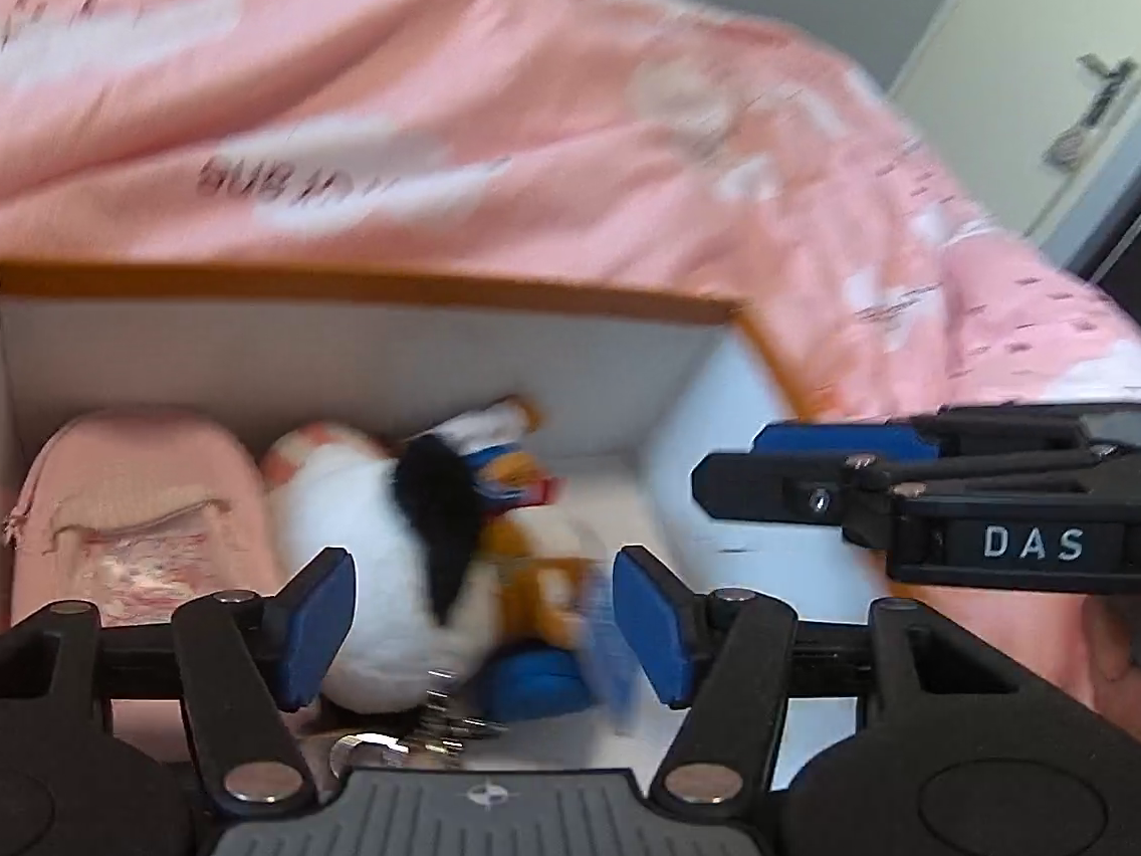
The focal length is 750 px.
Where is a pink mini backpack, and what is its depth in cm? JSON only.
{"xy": [140, 513], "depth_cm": 21.0}
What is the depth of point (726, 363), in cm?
32.8
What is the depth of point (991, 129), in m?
1.86
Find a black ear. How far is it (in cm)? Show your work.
Pixel: (435, 491)
Opposite edges: (417, 535), (484, 511)
Size in the image = sqrt((484 - 417)**2 + (535 - 511)**2) = 71 px
Real size ~ 2.2 cm
Distance from the camera = focal length * real size / size in the image = 750 * 2.2 / 71 = 23.2 cm
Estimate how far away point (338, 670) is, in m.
0.22
